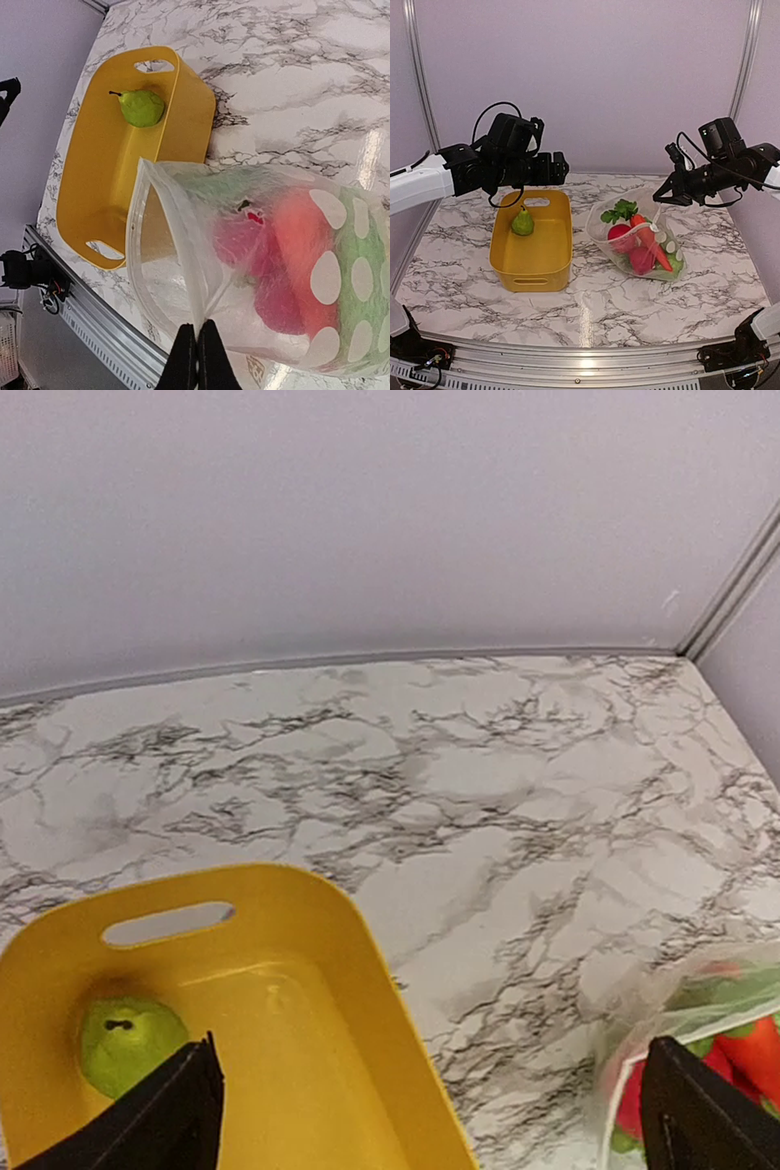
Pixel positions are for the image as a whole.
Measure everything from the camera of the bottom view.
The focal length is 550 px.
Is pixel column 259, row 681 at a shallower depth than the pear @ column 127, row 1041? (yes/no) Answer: No
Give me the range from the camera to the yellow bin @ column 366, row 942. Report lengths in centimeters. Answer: 27.7 cm
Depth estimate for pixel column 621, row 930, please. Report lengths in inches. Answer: 17.1 in
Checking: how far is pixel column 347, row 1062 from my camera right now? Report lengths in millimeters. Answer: 328 mm
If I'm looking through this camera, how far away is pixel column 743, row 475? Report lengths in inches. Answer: 18.9 in
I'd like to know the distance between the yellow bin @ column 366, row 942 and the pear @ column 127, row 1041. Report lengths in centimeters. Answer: 13.9 cm
